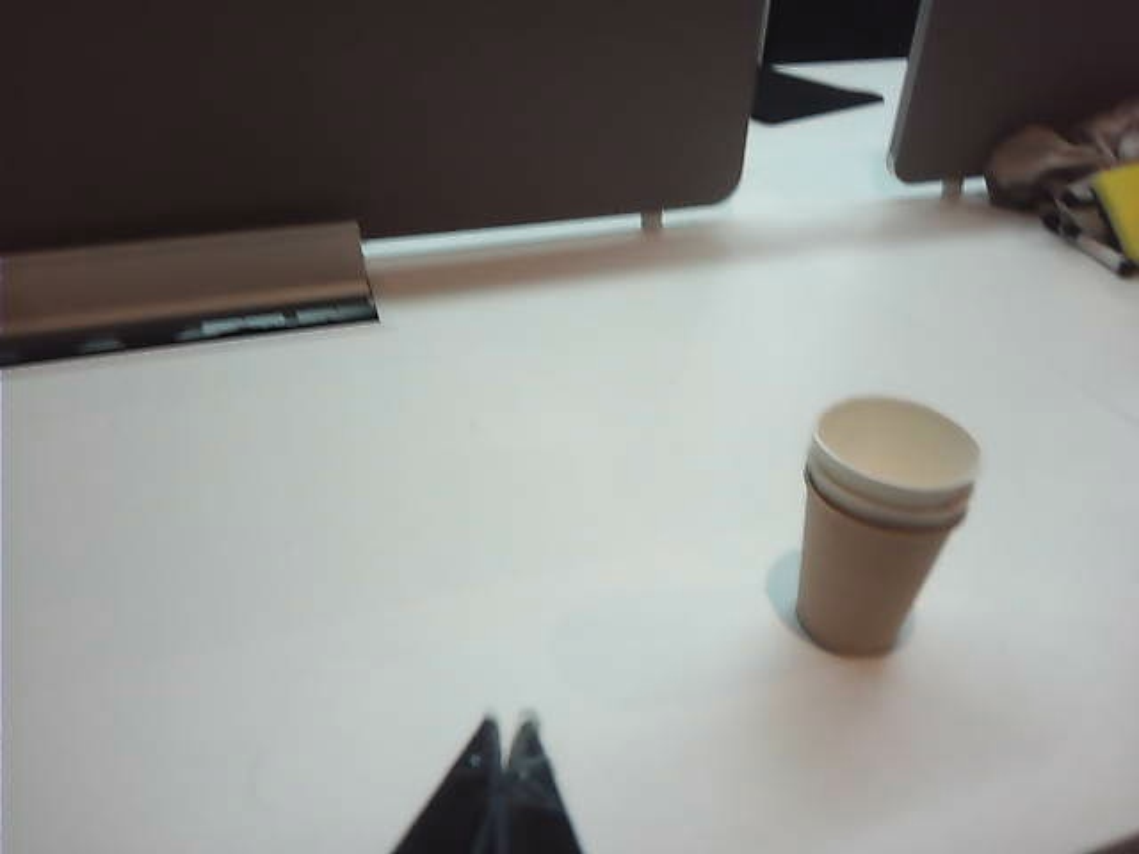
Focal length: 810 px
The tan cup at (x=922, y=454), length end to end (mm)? Somewhere around 129 mm.
